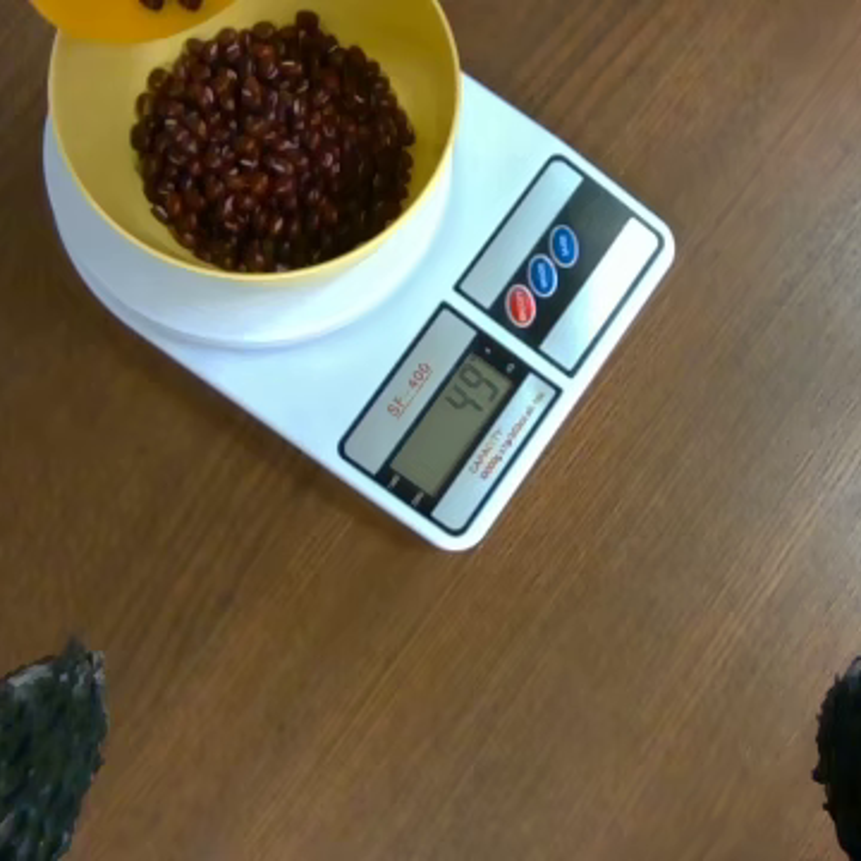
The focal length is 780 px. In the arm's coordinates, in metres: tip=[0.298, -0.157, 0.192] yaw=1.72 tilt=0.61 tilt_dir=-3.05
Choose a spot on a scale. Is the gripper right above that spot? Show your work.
Scale: pixel (412, 367)
Going straight down, the gripper lands at: (450, 599)
Gap right in the image: about -0.015 m
Gap up in the image: about 0.084 m
Image right, in the arm's axes = (cos(yaw), sin(yaw)) = (cos(1.72), sin(1.72)) = (-0.149, 0.989)
Image up, in the arm's axes = (-sin(yaw), cos(yaw)) = (-0.989, -0.149)
Move = gap right * image right + gap up * image up = -0.015 * (-0.149, 0.989) + 0.084 * (-0.989, -0.149) = (-0.081, -0.027) m
New position = tip + move = (0.298, -0.157) + (-0.081, -0.027) = (0.217, -0.184) m
Distance to move = sqrt((-0.081)^2 + (-0.027)^2) = 0.085 m
Lined up (within 0.02 m)? 0.085 >= 0.02, so no
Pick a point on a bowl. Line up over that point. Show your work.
Bowl: pixel (99, 70)
Going straight down, the gripper lands at: (450, 599)
Gap right in the image: about -0.112 m
Gap up in the image: about 0.164 m
Image right, in the arm's axes = (cos(yaw), sin(yaw)) = (cos(1.72), sin(1.72)) = (-0.149, 0.989)
Image up, in the arm's axes = (-sin(yaw), cos(yaw)) = (-0.989, -0.149)
Move = gap right * image right + gap up * image up = -0.112 * (-0.149, 0.989) + 0.164 * (-0.989, -0.149) = (-0.146, -0.135) m
New position = tip + move = (0.298, -0.157) + (-0.146, -0.135) = (0.152, -0.292) m
Distance to move = sqrt((-0.146)^2 + (-0.135)^2) = 0.199 m
Already lined up (within 0.02 m)? 0.199 >= 0.02, so no
